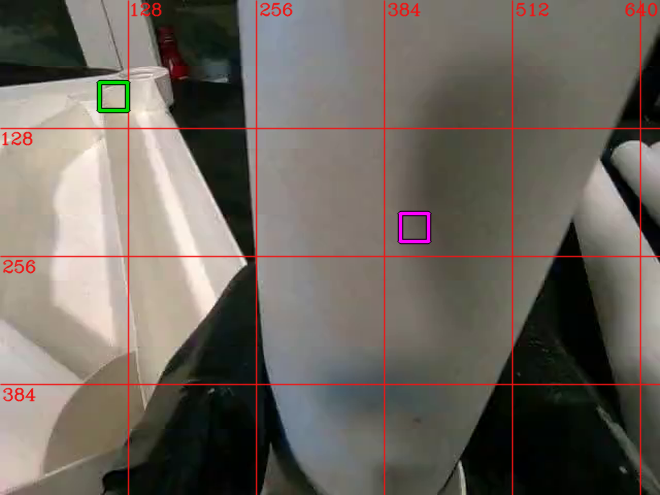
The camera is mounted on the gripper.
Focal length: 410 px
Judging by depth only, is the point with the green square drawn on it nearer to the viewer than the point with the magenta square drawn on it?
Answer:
no
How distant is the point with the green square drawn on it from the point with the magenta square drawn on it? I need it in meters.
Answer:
About 0.469 m, straight-line.
